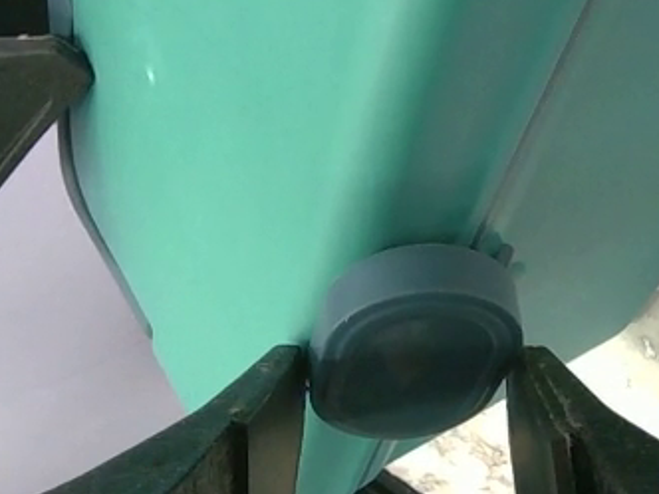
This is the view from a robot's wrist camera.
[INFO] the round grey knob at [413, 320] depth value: 13 centimeters
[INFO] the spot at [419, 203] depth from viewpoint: 13 centimeters
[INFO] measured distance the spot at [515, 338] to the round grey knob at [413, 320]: 2 centimeters
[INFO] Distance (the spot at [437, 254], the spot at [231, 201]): 5 centimeters
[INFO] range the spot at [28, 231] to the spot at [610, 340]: 52 centimeters
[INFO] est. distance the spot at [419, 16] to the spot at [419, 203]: 3 centimeters
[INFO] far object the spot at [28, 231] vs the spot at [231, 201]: the spot at [28, 231]
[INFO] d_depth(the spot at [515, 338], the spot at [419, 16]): 4 centimeters
